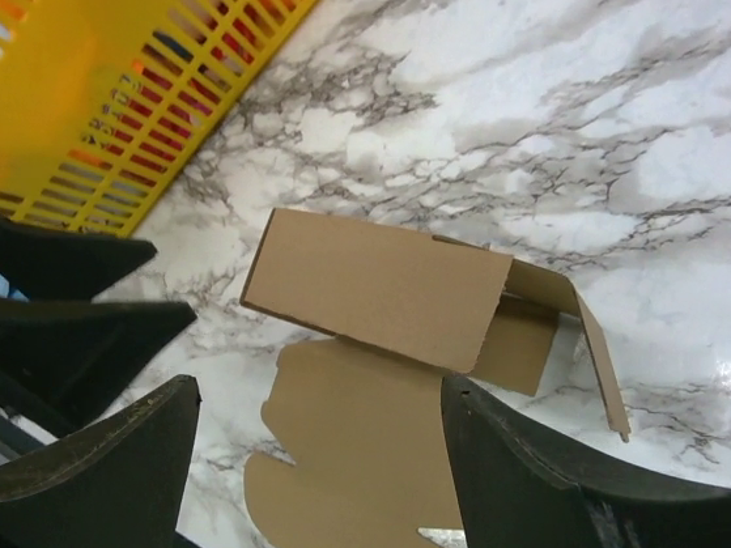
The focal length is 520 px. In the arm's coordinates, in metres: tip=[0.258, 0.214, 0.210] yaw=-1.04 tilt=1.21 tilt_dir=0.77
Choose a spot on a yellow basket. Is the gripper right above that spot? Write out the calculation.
Yellow basket: pixel (63, 110)
Where the gripper would land: (501, 420)
Error right in the picture ≈ -0.275 m
Error up in the picture ≈ 0.241 m
Picture right, in the arm's axes = (cos(yaw), sin(yaw)) = (cos(-1.04), sin(-1.04)) = (0.506, -0.862)
Picture up, in the arm's axes = (-sin(yaw), cos(yaw)) = (0.862, 0.506)
Move = error right · picture right + error up · picture up = -0.275 · (0.506, -0.862) + 0.241 · (0.862, 0.506) = (0.069, 0.359) m
New position = tip + move = (0.258, 0.214) + (0.069, 0.359) = (0.327, 0.573) m
Length of the move = √(0.069² + 0.359²) = 0.366 m
Lined up (within 0.02 m)? 0.366 ≥ 0.02, so no
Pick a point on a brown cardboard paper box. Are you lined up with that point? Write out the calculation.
Brown cardboard paper box: pixel (417, 306)
Where the gripper would land: (501, 420)
Error right in the picture ≈ -0.005 m
Error up in the picture ≈ 0.046 m
Picture right, in the arm's axes = (cos(yaw), sin(yaw)) = (cos(-1.04), sin(-1.04)) = (0.506, -0.862)
Picture up, in the arm's axes = (-sin(yaw), cos(yaw)) = (0.862, 0.506)
Move = error right · picture right + error up · picture up = -0.005 · (0.506, -0.862) + 0.046 · (0.862, 0.506) = (0.037, 0.028) m
New position = tip + move = (0.258, 0.214) + (0.037, 0.028) = (0.295, 0.242) m
Length of the move = √(0.037² + 0.028²) = 0.046 m
Lined up (within 0.02 m)? 0.046 ≥ 0.02, so no
